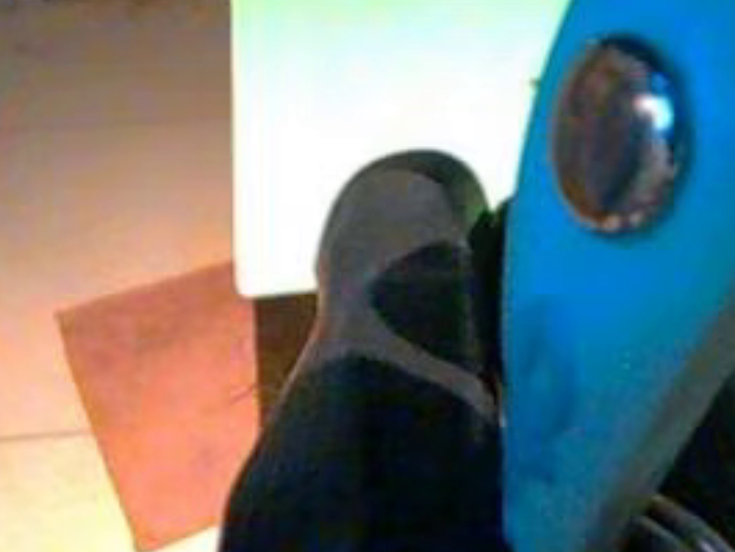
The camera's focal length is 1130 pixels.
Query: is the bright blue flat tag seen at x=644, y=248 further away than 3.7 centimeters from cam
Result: yes
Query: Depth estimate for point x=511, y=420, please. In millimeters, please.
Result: about 66 millimeters
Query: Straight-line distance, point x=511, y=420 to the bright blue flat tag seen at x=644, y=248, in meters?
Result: about 0.013 meters
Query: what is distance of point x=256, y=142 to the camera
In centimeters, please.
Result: about 66.8 centimeters
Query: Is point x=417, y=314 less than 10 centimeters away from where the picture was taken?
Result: yes
